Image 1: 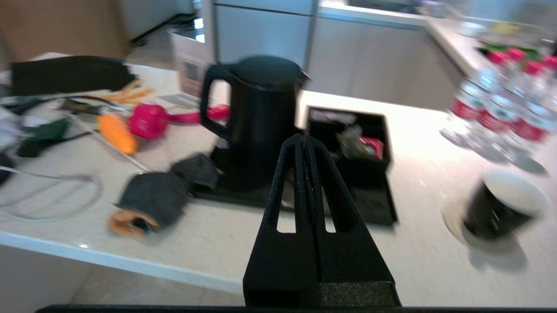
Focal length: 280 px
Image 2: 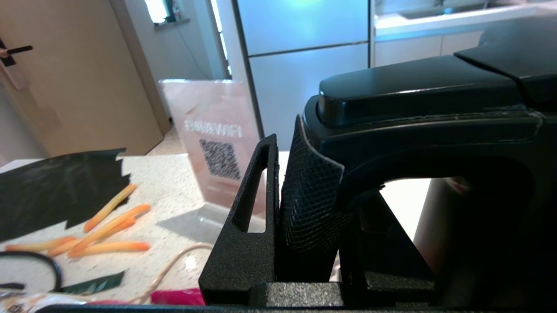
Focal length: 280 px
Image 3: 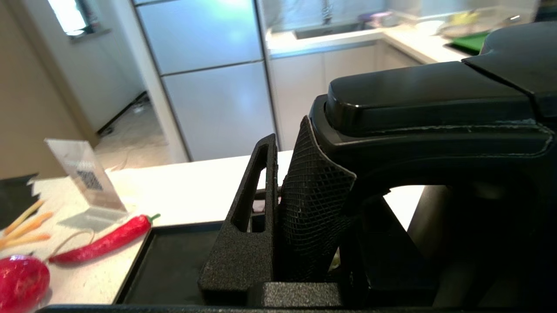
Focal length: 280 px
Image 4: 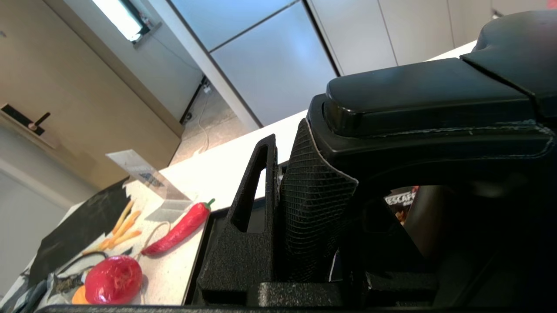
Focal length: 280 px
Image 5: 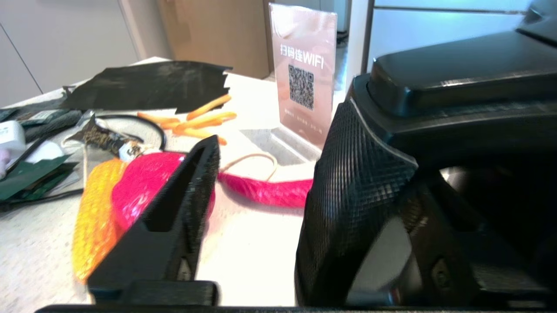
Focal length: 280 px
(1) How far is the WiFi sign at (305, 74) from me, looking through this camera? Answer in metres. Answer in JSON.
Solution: {"value_m": 0.309}
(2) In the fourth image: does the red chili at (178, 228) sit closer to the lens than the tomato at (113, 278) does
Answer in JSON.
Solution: {"value": false}
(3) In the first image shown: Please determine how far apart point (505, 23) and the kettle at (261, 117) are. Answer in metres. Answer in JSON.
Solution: {"value_m": 1.560}
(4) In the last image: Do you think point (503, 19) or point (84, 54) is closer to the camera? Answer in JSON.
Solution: {"value": "point (503, 19)"}
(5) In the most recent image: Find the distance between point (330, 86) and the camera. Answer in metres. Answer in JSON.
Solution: {"value_m": 0.284}
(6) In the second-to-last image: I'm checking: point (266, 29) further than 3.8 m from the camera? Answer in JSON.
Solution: {"value": false}
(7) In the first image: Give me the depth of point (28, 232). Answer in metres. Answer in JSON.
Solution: {"value_m": 0.414}
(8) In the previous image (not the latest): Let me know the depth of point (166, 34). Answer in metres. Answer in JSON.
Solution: {"value_m": 3.803}
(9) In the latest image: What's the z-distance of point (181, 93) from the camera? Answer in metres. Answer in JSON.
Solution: {"value_m": 0.526}
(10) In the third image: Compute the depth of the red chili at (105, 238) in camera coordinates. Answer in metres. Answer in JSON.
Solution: {"value_m": 0.445}
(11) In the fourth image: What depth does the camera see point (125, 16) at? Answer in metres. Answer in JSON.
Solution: {"value_m": 3.391}
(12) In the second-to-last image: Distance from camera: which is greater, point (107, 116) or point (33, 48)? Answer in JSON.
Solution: {"value": "point (107, 116)"}
